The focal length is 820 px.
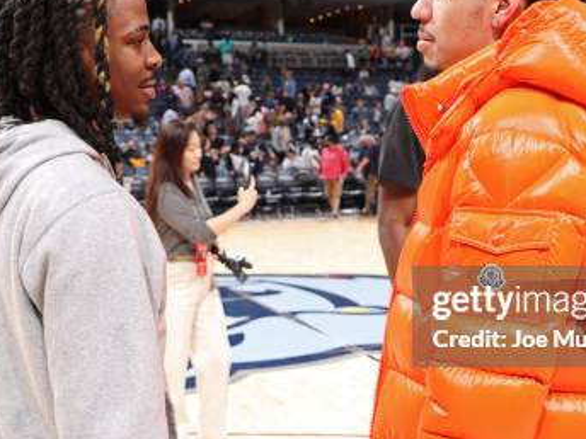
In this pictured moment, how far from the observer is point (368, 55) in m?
23.1

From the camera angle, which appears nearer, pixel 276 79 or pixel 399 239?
pixel 399 239

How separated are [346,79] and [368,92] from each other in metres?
1.61

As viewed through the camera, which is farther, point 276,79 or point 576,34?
point 276,79

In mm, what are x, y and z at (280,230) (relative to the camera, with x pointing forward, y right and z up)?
(12277, -187, -163)

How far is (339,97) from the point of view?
19.9 metres

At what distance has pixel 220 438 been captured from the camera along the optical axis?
3.87 meters

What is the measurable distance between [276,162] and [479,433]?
44.8 ft

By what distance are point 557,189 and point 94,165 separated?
0.64m

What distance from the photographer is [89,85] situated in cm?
121

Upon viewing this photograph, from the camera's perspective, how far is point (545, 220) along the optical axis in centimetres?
115

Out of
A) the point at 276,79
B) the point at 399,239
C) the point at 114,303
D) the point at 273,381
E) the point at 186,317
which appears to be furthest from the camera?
the point at 276,79

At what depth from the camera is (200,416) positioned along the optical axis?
3899 millimetres

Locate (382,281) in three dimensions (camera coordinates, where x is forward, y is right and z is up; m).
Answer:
(8.16, 0.89, -0.62)

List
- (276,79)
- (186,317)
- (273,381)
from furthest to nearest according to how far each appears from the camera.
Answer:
(276,79) > (273,381) > (186,317)

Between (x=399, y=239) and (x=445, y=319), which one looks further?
(x=399, y=239)

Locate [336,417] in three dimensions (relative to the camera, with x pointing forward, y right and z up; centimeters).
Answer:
(444, 23, -106)

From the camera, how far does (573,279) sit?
120 cm

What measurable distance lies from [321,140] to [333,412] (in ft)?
37.6

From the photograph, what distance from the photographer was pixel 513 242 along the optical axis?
1143mm

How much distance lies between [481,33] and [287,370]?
13.6 ft

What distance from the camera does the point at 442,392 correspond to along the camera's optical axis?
1.18 meters

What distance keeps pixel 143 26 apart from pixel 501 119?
0.56 m
